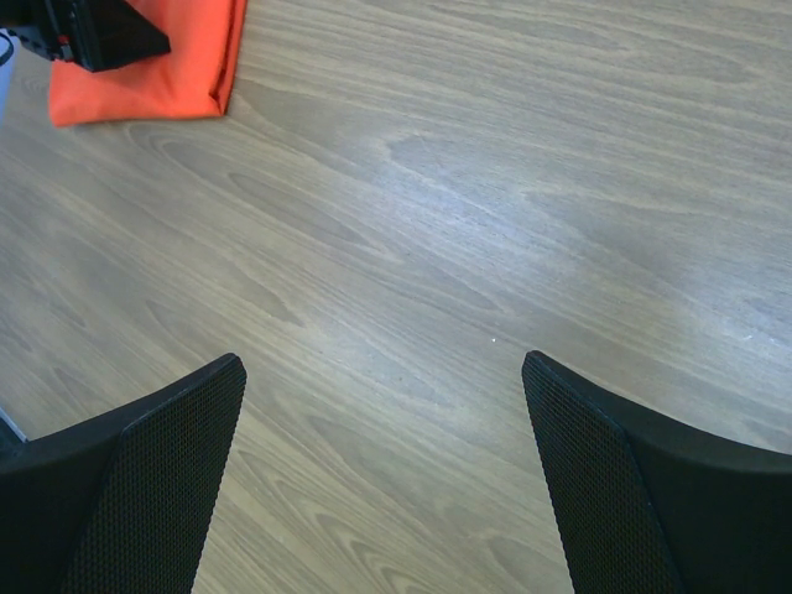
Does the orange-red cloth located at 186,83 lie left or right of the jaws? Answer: left
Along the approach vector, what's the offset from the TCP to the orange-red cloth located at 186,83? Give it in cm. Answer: 32.9
